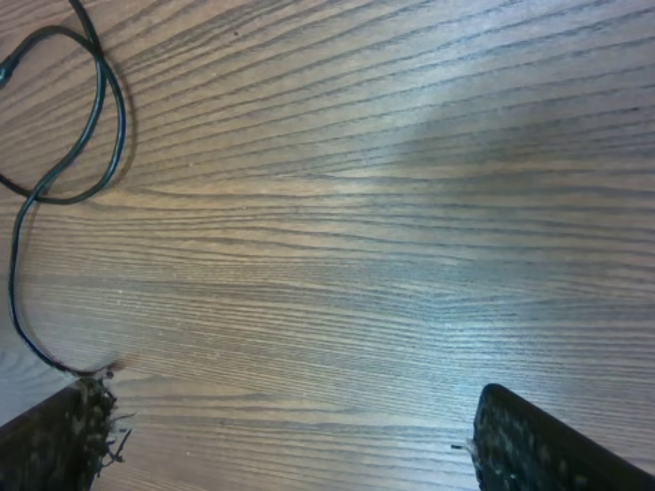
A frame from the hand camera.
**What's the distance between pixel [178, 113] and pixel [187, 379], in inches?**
8.4 inches

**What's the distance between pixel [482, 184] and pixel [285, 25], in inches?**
5.3 inches

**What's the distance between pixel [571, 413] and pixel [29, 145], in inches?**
16.4 inches

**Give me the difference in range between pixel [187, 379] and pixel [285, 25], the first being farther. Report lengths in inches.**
4.8 inches

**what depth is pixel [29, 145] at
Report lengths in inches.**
13.1 inches

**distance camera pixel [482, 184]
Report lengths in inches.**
9.0 inches

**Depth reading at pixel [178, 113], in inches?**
10.9 inches

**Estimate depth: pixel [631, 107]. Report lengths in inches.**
7.8 inches

